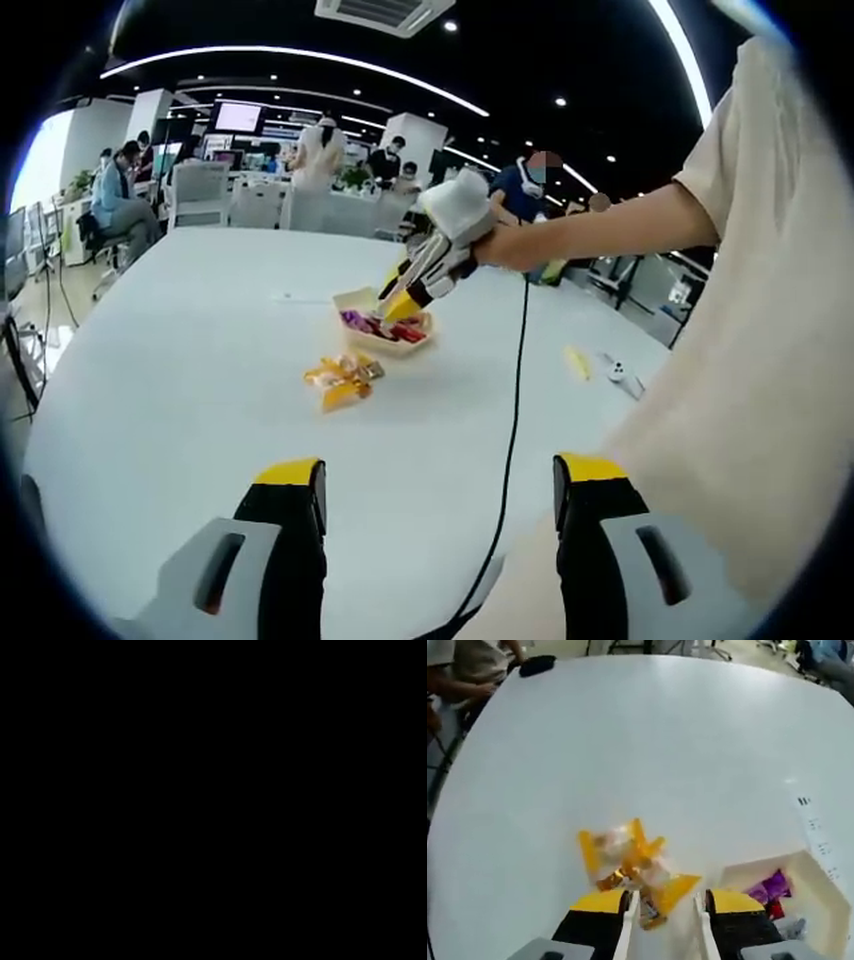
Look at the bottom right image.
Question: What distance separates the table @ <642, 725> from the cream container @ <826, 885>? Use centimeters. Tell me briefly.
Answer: 36.0 centimetres

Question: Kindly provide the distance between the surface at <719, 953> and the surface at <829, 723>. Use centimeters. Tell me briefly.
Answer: The distance is about 64.7 centimetres.

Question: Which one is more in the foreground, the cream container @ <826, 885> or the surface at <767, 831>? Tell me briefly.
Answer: The cream container @ <826, 885> is closest.

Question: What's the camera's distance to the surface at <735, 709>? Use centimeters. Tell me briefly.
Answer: Estimated at 40.1 centimetres.

